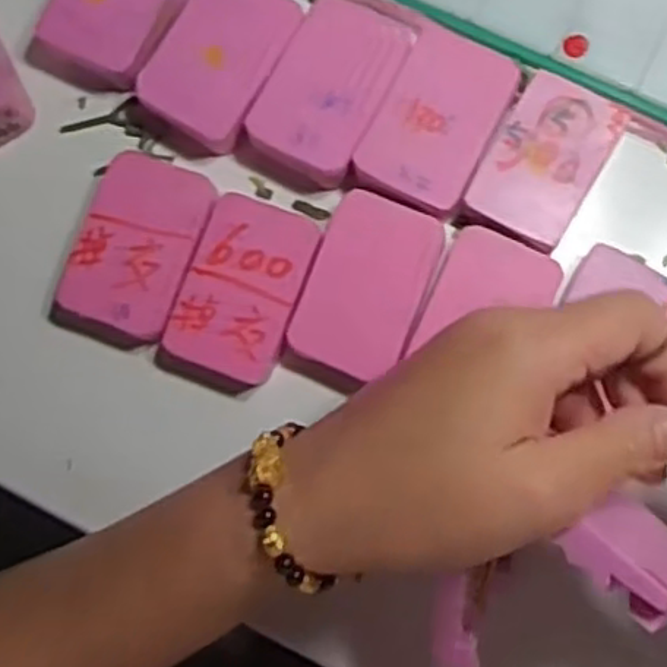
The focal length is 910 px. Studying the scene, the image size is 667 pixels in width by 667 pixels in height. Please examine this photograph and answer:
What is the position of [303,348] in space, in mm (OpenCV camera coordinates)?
(-12, 6, 371)

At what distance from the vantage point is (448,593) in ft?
1.014

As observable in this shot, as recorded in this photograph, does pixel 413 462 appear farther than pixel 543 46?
No

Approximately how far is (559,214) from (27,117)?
233 millimetres

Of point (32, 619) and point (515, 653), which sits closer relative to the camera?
point (32, 619)

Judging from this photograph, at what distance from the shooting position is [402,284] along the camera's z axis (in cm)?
37.2

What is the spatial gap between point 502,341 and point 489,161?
0.131 metres

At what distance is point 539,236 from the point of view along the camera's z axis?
0.369 m

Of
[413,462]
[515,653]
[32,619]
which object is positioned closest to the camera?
[413,462]

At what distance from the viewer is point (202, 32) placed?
382 millimetres

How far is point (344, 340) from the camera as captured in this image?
1.217 ft

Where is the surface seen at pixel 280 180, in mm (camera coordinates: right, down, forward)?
(-23, -67, 398)

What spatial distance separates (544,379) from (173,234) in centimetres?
17.9

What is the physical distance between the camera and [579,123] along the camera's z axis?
0.368m

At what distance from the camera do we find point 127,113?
0.404 meters

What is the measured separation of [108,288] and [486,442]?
0.190 m

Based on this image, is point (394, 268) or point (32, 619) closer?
point (32, 619)

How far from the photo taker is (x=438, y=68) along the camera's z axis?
372 millimetres

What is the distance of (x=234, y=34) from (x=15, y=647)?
0.248m

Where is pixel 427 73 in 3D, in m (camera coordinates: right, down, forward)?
(0.039, -0.107, 0.372)

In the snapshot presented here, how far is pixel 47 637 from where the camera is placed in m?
0.295

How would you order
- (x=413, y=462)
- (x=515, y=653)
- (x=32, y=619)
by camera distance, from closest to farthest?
(x=413, y=462)
(x=32, y=619)
(x=515, y=653)

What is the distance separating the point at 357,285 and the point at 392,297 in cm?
1.5
